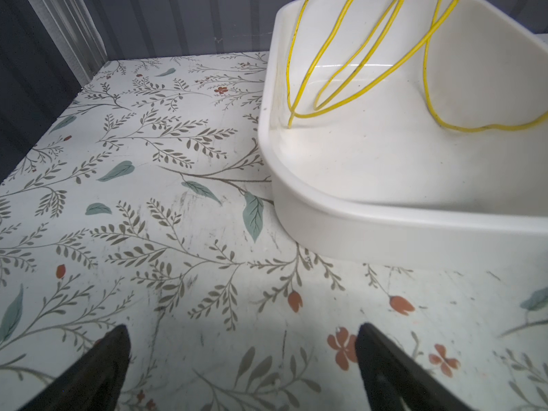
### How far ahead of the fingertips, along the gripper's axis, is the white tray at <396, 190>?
That'd be 8.9 centimeters.

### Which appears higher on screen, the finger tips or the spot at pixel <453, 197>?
In the photo, the spot at pixel <453, 197> appears higher than the finger tips.

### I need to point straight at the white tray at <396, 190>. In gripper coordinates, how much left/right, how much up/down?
Move 11.2 centimeters to the right and 2.3 centimeters up.

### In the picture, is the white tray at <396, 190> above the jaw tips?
Yes.

